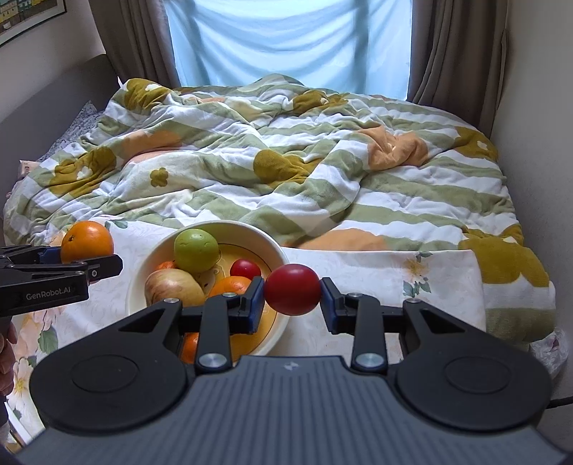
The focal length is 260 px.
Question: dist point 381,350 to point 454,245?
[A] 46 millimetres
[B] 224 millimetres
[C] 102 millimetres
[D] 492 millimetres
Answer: [D]

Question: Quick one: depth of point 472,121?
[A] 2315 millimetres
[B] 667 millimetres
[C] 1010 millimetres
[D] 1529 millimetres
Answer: [C]

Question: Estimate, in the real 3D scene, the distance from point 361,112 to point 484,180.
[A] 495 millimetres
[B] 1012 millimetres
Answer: [A]

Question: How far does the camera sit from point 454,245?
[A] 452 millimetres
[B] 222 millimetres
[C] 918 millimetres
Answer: [A]

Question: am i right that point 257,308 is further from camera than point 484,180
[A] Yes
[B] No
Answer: [B]

